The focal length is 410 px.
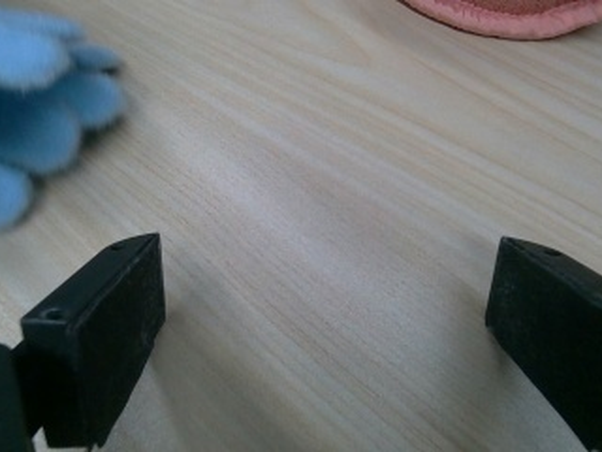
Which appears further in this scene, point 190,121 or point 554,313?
point 190,121

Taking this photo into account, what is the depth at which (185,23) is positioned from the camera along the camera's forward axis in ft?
0.513

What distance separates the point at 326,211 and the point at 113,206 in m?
0.062

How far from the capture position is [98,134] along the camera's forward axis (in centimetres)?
13.0

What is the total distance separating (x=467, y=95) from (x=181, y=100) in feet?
0.322

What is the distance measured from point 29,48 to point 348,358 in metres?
0.112

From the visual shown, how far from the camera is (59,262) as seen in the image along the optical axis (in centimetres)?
10.8

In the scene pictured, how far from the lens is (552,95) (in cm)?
14.4

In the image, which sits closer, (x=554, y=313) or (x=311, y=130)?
(x=554, y=313)

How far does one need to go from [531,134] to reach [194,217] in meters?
0.110

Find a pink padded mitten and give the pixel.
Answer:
[518,16]

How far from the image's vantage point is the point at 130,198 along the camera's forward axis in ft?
0.389

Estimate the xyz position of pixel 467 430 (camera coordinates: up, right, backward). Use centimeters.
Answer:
(-4.6, 3.7, -9.3)

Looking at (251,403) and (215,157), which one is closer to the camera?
(251,403)

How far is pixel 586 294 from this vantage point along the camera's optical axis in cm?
6.7

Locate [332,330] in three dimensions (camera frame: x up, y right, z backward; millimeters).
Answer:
(-26, 8, -102)

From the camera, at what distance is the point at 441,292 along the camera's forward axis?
0.108 meters

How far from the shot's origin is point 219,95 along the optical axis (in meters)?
0.139
